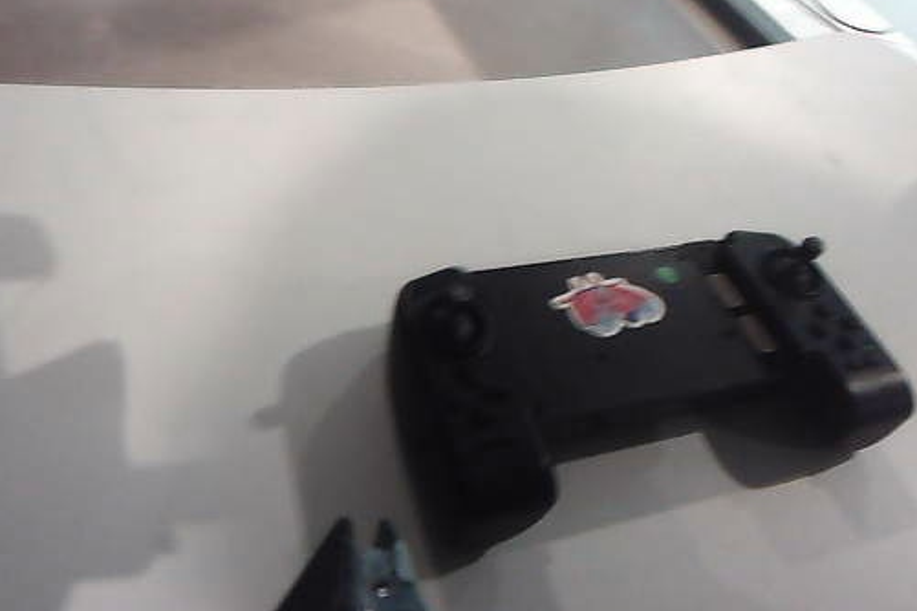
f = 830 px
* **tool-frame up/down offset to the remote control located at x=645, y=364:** 14.8 cm down
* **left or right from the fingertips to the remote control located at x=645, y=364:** right
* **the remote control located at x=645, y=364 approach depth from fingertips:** 21.8 cm
